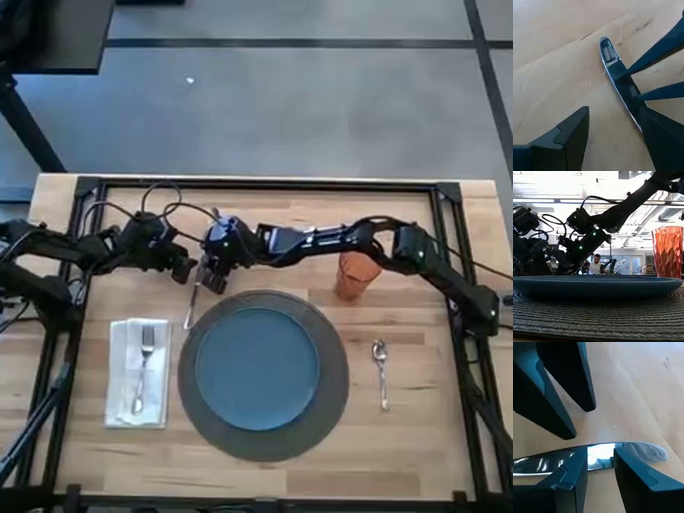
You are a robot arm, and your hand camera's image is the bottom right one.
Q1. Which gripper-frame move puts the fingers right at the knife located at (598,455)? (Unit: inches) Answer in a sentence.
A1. To touch the knife located at (598,455), the robot must shift its gripper 0.1 inches to the left, 0.2 inches down and 0.3 inches forward.

